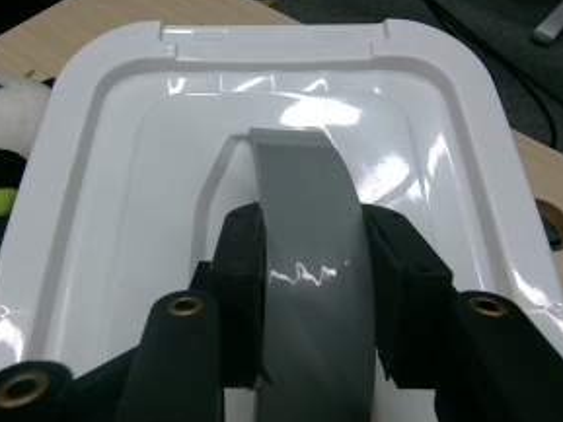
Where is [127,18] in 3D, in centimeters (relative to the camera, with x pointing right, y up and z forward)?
(-17.2, 21.6, 47.0)

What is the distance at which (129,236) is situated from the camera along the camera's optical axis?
0.590ft

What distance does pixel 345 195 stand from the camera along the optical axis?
0.108m

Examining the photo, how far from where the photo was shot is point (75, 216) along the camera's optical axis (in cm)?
18.1

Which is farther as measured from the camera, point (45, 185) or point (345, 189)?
point (45, 185)

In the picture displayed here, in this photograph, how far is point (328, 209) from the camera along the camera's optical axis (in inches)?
4.00

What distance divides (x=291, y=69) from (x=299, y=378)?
17.1 cm

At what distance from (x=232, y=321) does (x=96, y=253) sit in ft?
0.394

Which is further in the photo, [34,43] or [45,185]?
[34,43]

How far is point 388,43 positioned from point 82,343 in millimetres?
199

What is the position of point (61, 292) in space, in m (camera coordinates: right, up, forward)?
(-0.087, -0.032, 0.166)

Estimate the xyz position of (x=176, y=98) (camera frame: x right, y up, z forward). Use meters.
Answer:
(-0.053, 0.057, 0.212)

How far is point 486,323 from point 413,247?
21mm

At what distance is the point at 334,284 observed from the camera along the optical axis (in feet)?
0.290

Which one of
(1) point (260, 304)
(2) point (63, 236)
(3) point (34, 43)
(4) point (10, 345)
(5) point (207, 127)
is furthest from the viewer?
(3) point (34, 43)

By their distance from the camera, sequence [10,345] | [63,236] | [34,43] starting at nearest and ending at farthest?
1. [10,345]
2. [63,236]
3. [34,43]

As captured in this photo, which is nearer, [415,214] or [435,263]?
[435,263]

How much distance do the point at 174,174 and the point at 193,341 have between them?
142 millimetres

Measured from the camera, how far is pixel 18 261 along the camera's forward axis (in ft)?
0.526

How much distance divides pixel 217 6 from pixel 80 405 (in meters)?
0.501

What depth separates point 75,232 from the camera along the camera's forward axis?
0.178 meters

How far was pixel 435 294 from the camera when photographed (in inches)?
2.99

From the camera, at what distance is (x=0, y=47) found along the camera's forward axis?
0.441m
